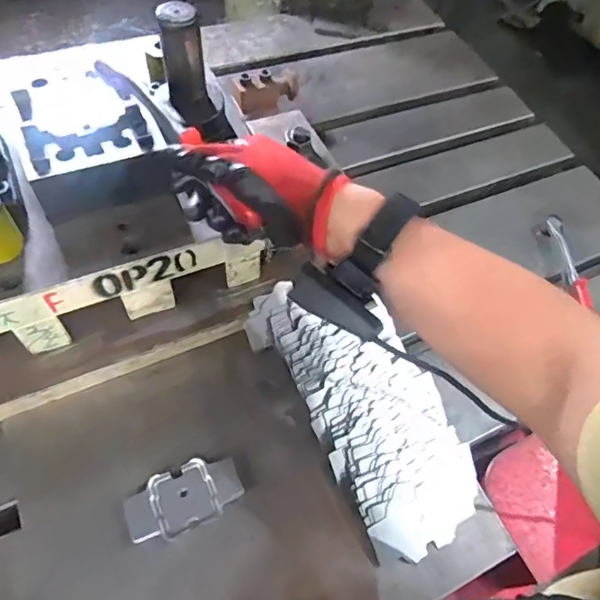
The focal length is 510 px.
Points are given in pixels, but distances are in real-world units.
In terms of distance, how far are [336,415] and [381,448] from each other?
0.189 feet

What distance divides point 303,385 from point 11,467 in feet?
0.97

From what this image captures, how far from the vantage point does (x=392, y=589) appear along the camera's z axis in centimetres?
49.0

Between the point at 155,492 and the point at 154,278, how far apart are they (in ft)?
0.68

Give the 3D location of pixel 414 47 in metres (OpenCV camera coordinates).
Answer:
(0.226, -0.493, 0.982)

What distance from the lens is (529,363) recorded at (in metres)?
0.32

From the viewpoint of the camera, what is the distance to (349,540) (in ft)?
1.65

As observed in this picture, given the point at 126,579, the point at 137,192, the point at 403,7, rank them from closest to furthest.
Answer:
the point at 126,579 < the point at 137,192 < the point at 403,7

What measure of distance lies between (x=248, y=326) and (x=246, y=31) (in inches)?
28.34

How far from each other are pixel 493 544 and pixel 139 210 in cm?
50.1

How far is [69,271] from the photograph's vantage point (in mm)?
484

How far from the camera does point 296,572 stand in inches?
19.13

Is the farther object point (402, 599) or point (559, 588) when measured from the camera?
point (402, 599)

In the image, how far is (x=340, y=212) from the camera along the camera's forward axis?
37.2cm

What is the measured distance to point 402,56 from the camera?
0.98 meters

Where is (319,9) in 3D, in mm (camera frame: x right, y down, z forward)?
(44, -628, 1099)

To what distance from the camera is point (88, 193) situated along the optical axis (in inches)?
19.67

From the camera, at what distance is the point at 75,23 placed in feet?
5.08

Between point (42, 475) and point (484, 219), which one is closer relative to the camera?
point (42, 475)

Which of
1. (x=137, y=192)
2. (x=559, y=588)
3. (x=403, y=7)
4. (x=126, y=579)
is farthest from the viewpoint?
(x=403, y=7)

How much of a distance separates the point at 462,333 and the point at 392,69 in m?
0.79

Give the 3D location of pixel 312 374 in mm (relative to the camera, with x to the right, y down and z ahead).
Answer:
(15, 81, 556)

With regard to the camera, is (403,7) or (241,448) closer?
(241,448)
